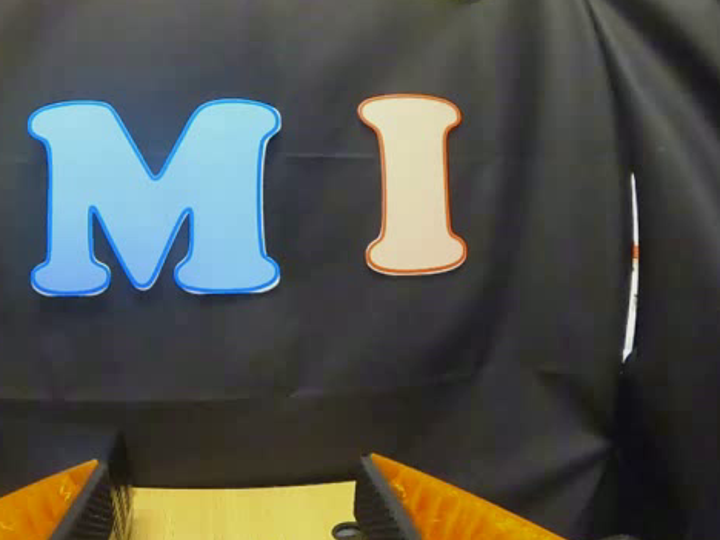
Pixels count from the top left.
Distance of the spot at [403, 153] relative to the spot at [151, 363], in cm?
around 51.4 centimetres
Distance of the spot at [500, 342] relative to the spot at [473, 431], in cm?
around 17.6 centimetres
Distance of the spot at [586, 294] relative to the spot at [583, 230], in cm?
around 12.8 centimetres
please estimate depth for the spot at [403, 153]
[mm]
around 744 millimetres
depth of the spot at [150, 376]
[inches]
around 24.8 inches
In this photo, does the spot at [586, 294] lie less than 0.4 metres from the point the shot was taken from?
no
